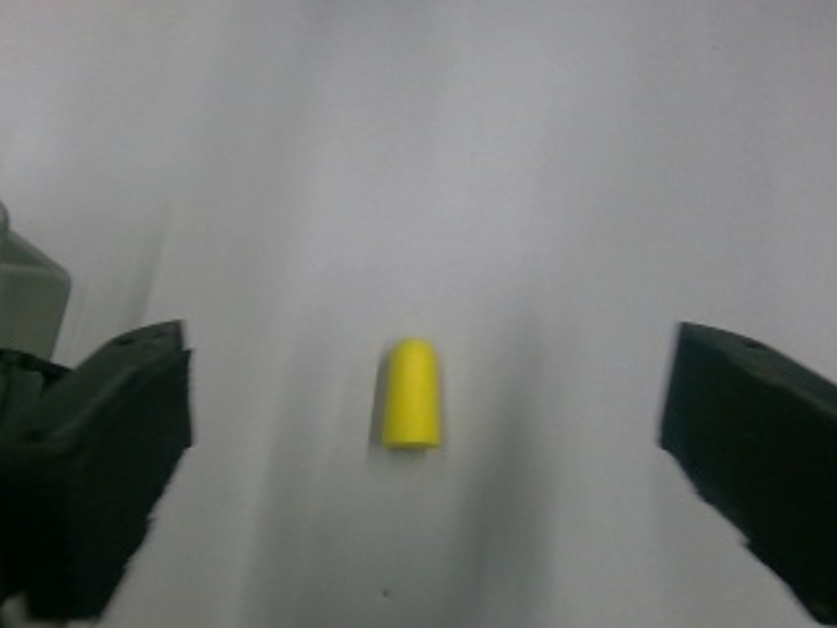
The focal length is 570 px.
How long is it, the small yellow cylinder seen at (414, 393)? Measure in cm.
2.4 centimetres
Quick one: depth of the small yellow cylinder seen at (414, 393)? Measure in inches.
4.9 inches
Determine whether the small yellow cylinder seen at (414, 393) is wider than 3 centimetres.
No
